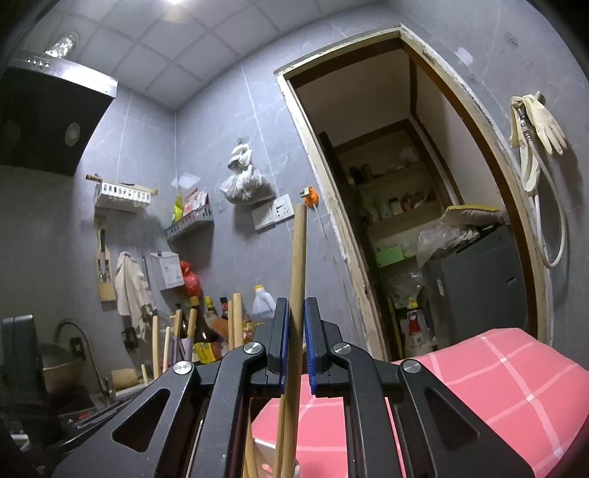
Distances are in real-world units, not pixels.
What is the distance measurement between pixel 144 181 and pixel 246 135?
1.844 ft

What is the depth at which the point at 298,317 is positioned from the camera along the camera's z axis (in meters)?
0.109

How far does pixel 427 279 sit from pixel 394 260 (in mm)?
517

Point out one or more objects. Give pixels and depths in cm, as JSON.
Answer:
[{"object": "brown chopstick", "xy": [297, 279], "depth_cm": 12.2}]

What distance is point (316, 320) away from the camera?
0.098m

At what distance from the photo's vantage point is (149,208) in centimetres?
92.9

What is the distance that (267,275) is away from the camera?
2.818 feet

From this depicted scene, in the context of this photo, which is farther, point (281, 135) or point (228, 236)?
point (228, 236)

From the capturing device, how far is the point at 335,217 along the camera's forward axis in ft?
2.541

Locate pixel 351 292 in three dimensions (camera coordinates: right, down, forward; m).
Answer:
(0.198, 0.157, 0.731)

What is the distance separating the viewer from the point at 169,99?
1143 millimetres

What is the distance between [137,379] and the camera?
0.553m

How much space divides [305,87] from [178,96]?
0.882 meters

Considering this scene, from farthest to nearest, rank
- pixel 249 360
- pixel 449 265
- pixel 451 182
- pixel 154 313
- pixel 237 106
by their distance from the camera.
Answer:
pixel 451 182
pixel 237 106
pixel 449 265
pixel 154 313
pixel 249 360

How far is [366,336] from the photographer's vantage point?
70.0 centimetres

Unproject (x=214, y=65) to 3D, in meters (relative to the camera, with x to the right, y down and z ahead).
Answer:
(-0.485, -1.127, 1.019)

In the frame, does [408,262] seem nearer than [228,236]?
No

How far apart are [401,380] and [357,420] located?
25 millimetres
